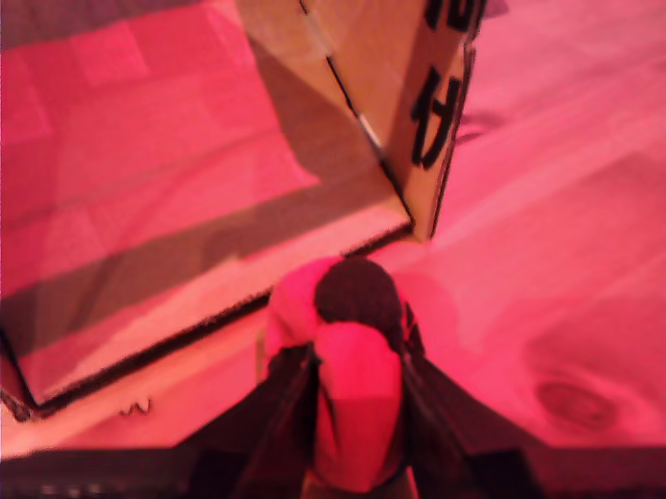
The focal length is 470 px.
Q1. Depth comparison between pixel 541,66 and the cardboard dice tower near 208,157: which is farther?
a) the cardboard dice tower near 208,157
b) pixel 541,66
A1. b

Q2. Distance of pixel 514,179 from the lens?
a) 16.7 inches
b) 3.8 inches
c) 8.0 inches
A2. c

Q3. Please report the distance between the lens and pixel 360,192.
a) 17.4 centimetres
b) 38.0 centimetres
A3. a

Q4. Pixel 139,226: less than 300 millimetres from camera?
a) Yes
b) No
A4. a

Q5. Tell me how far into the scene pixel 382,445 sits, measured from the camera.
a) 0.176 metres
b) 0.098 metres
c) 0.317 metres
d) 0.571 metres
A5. b

